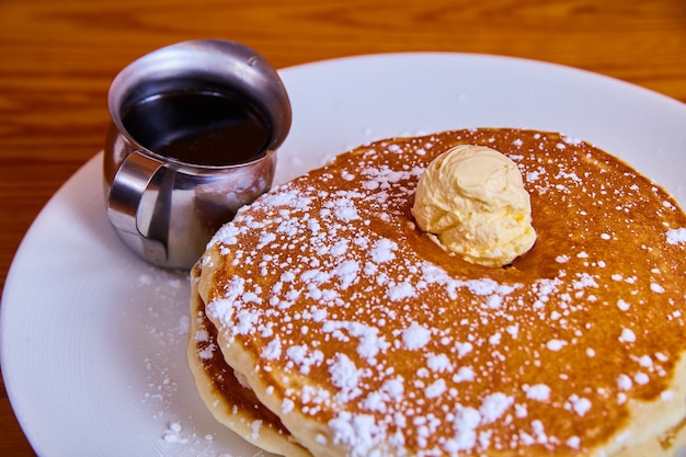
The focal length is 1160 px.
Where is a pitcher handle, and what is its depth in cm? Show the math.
Position in the image: (130, 204)
Endpoints: (128, 155), (146, 259)
Apparent size = √((146 − 128)² + (259 − 155)²) = 106 px
Physical size ≈ 3.5 cm
Depth = focal length × physical size / apparent size = 1160 × 3.5 / 106 = 38.3 cm
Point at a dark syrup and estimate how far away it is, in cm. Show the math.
Position in the image: (198, 127)
Endpoints: (122, 117), (270, 136)
Apparent size = √((270 − 122)² + (136 − 117)²) = 149 px
Physical size ≈ 5.3 cm
Depth = focal length × physical size / apparent size = 1160 × 5.3 / 149 = 41.3 cm
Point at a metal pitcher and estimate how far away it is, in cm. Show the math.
Position in the image: (172, 156)
Endpoints: (139, 254), (236, 44)
Apparent size = √((236 − 139)² + (254 − 44)²) = 231 px
Physical size ≈ 8.1 cm
Depth = focal length × physical size / apparent size = 1160 × 8.1 / 231 = 40.7 cm
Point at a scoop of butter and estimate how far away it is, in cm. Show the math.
Position in the image: (476, 205)
Endpoints: (432, 161), (522, 253)
Apparent size = √((522 − 432)² + (253 − 161)²) = 129 px
Physical size ≈ 4.0 cm
Depth = focal length × physical size / apparent size = 1160 × 4.0 / 129 = 36.0 cm
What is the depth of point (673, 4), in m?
0.542
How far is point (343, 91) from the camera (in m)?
0.473
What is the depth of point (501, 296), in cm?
34.2
